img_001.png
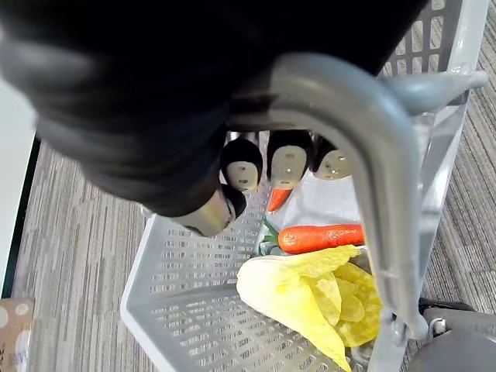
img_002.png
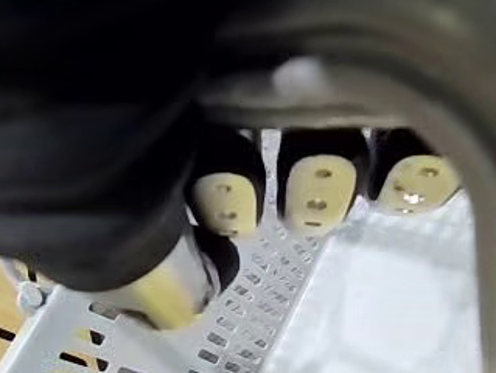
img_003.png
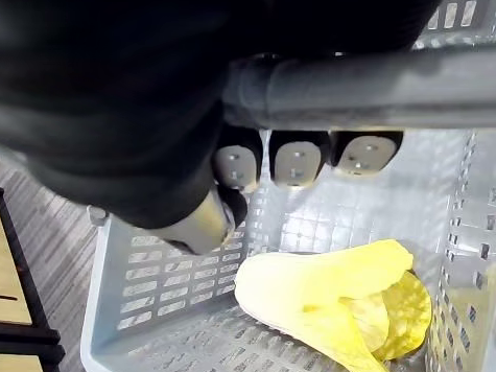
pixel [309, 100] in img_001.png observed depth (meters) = 0.05
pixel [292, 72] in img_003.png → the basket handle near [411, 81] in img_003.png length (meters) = 0.02
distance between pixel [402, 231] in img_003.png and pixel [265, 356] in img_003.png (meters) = 0.17
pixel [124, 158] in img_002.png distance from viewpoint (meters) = 0.06
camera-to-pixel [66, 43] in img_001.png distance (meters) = 0.04
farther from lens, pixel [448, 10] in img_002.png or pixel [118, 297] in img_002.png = pixel [118, 297] in img_002.png
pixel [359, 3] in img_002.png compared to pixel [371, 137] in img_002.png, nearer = pixel [359, 3] in img_002.png
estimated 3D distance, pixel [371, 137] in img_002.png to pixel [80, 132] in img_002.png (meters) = 0.06
